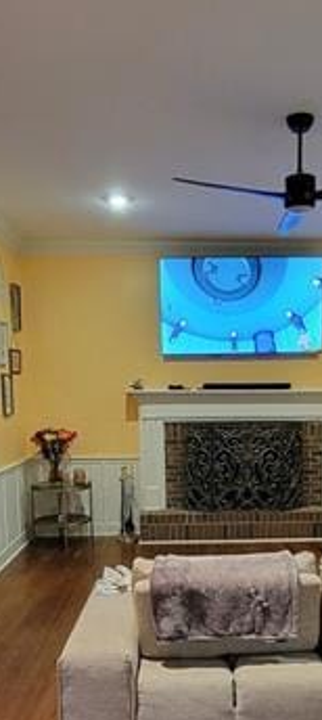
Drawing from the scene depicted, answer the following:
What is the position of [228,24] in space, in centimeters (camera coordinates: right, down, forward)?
(28, -127, 299)

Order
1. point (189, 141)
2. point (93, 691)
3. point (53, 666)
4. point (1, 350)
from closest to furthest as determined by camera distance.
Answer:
point (93, 691) → point (53, 666) → point (189, 141) → point (1, 350)

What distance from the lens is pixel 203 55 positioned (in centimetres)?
324

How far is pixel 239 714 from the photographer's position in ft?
7.63

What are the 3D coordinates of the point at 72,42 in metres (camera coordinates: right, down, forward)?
(-0.35, -1.24, 3.14)

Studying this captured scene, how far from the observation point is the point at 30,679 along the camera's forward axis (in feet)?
10.9

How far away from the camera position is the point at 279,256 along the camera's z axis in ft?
22.0

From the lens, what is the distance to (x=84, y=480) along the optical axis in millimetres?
6641

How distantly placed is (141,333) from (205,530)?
2009 millimetres

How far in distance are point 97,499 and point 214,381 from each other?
1.64 meters

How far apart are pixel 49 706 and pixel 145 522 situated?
336 cm

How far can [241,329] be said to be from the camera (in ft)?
21.8

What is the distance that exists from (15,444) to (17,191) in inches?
89.1

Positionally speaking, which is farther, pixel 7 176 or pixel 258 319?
pixel 258 319

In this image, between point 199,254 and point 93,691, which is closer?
point 93,691

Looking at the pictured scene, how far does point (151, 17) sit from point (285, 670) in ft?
8.34

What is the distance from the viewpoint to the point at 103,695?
2.34 m

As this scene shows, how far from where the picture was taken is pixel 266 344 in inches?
261

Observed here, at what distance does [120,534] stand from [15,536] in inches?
42.6

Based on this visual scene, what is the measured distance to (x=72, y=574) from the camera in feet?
17.4

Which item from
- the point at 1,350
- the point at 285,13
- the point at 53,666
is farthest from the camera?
the point at 1,350

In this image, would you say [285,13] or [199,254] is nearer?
[285,13]

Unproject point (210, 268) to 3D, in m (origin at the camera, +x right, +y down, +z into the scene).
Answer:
(0.47, -0.79, 6.64)
